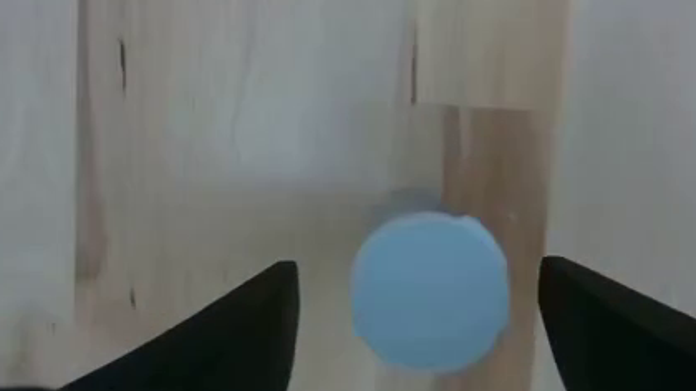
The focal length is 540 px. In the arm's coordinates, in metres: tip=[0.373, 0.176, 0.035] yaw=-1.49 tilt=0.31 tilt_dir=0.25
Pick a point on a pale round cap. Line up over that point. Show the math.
Pale round cap: pixel (428, 292)
Spot straight below the gripper: (415, 283)
Offset right in the image ≈ 0.001 m
Offset up in the image ≈ 0.004 m
Image right, in the arm's axes = (cos(yaw), sin(yaw)) = (cos(-1.49), sin(-1.49)) = (0.081, -0.997)
Image up, in the arm's axes = (-sin(yaw), cos(yaw)) = (0.997, 0.081)
Move = offset right × image right + offset up × image up = 0.001 × (0.081, -0.997) + 0.004 × (0.997, 0.081) = (0.004, -0.001) m
New position = tip + move = (0.373, 0.176) + (0.004, -0.001) = (0.377, 0.175) m
Length of the move = √(0.004² + (-0.001)²) = 0.004 m
Lined up to begin with (within 0.02 m)? 0.004 < 0.02, so yes
